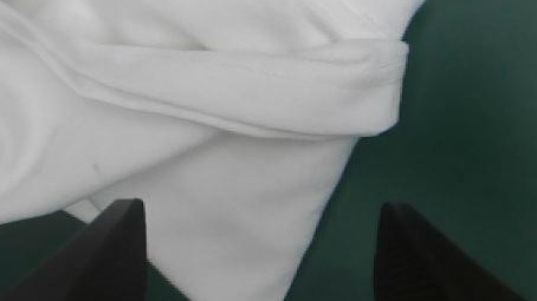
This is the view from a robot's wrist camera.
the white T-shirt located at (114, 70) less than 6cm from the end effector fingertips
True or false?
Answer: false
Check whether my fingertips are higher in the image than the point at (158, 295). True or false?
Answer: true
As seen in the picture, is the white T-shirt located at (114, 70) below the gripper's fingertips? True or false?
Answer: false
